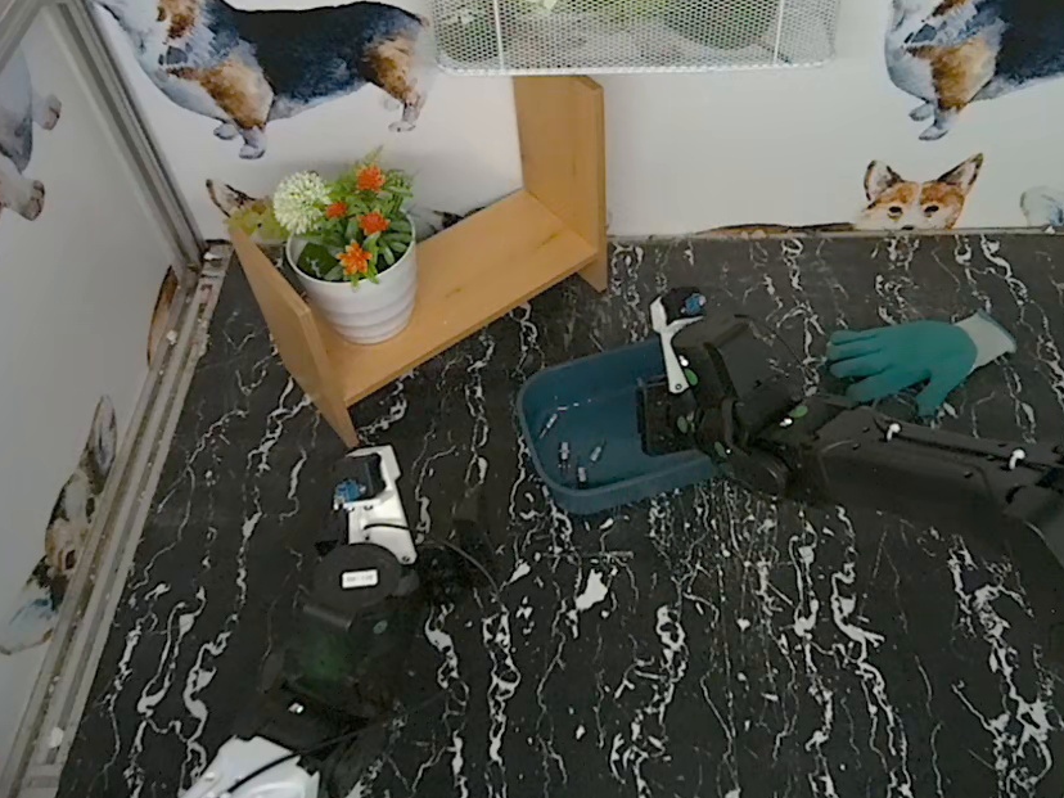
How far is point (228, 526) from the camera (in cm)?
98.6
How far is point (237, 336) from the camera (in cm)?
115.3
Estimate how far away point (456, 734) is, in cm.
85.3
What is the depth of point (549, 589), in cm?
94.4
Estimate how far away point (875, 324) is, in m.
1.154
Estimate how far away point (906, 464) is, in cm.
62.0
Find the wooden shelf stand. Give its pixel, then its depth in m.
(509, 248), 1.145 m
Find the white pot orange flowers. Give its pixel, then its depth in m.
(352, 248), 0.944 m
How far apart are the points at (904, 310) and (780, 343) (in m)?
0.165
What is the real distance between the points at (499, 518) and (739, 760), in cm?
33.0
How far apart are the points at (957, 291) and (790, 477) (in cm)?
58.7
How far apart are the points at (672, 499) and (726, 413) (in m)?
0.285
